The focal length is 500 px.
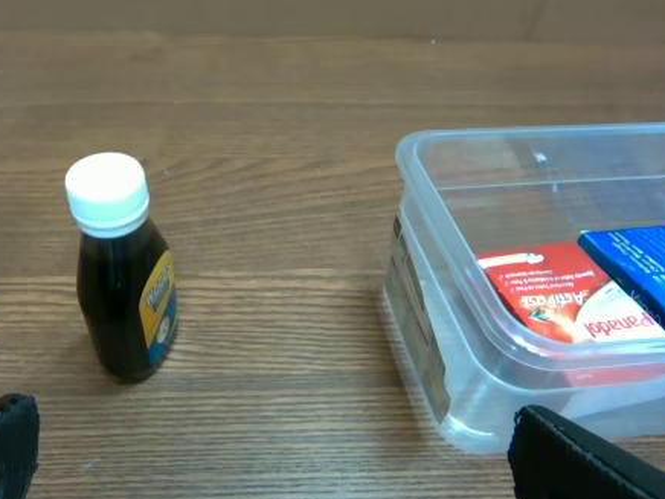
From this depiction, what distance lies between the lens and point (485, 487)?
0.757 feet

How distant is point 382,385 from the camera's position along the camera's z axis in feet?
0.853

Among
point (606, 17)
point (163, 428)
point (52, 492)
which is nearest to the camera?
point (52, 492)

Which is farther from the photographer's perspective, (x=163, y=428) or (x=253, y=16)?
(x=253, y=16)

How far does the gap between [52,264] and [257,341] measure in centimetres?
13.6

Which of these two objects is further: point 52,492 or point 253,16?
point 253,16

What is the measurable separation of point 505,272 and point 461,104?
0.264 m

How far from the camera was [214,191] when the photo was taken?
1.159 ft

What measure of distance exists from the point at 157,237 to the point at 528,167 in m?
0.199

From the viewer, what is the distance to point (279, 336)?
27.2cm

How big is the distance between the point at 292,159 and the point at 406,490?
10.03 inches

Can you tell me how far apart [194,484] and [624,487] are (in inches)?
7.28

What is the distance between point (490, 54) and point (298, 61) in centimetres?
22.7

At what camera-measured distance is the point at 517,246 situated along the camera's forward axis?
32.9 cm

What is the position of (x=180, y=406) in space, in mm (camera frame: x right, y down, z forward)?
(-74, 76, 234)

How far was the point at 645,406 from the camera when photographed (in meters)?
0.239

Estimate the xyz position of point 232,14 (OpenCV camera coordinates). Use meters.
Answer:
(-0.114, -0.267, 0.551)

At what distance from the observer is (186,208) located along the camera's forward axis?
0.336 metres

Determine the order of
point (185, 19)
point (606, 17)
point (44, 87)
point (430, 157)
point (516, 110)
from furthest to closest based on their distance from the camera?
point (606, 17), point (185, 19), point (516, 110), point (44, 87), point (430, 157)

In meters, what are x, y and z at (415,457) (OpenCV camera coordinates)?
(0.038, 0.096, 0.236)

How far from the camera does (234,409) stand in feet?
0.778

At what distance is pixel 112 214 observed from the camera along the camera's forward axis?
0.173m
